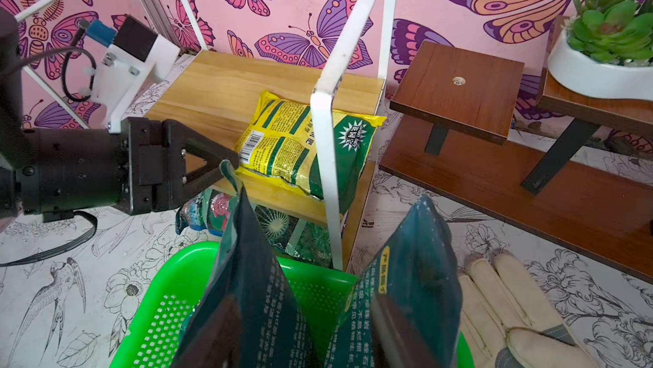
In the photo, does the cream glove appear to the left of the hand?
No.

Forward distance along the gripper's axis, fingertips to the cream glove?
Approximately 17.1cm.

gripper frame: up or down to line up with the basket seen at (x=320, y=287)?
Down.

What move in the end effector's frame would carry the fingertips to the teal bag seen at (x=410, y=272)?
Right by 5.3cm / down by 3.2cm / forward by 4.4cm.

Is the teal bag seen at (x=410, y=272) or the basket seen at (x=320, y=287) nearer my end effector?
The teal bag.

